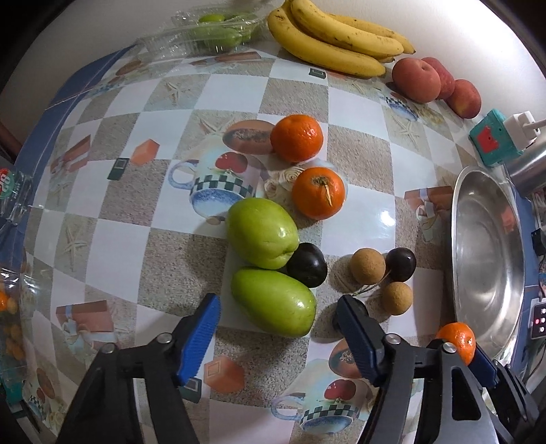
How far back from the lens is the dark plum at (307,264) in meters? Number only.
0.125
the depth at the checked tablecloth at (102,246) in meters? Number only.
0.138
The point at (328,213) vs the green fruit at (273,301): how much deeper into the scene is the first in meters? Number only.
0.025
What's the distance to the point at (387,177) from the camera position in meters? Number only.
0.169
